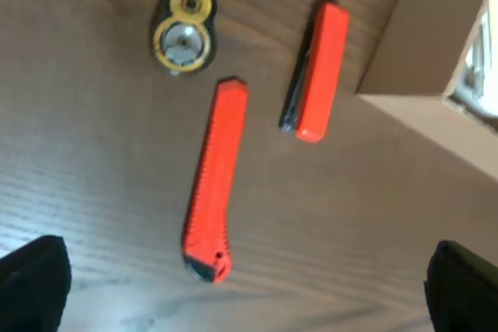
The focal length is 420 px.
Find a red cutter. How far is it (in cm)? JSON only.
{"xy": [207, 253], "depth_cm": 30.3}
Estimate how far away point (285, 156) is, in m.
0.337
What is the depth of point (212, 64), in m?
0.314
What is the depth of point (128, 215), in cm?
29.8
